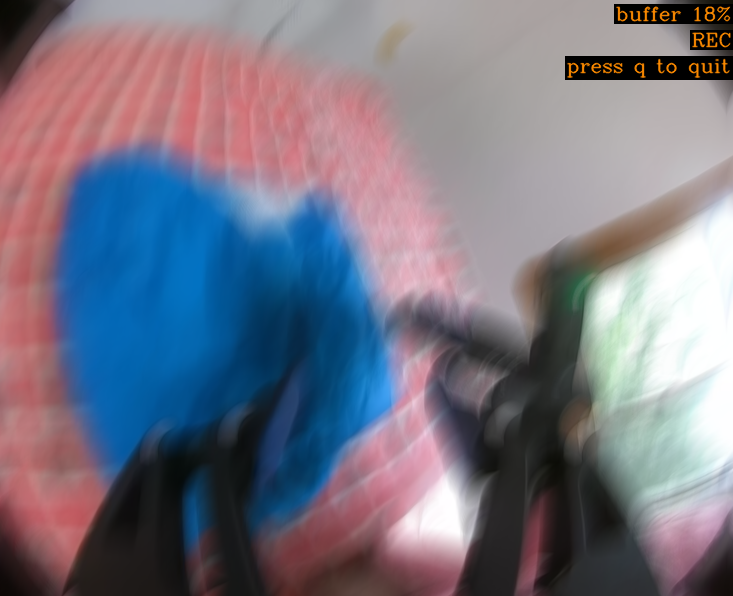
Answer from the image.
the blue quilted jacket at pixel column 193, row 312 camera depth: 19.6 cm.
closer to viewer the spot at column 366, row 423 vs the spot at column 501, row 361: The spot at column 501, row 361.
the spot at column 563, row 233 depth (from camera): 98.8 cm.
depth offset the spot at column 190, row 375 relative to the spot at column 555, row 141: -73.7 cm.
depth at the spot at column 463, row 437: 7.6 cm.
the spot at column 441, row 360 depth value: 46.0 cm.
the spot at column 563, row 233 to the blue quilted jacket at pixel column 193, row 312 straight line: 130.6 cm.
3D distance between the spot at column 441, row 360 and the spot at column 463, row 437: 40.0 cm.
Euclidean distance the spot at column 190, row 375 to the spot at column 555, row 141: 147.0 cm.
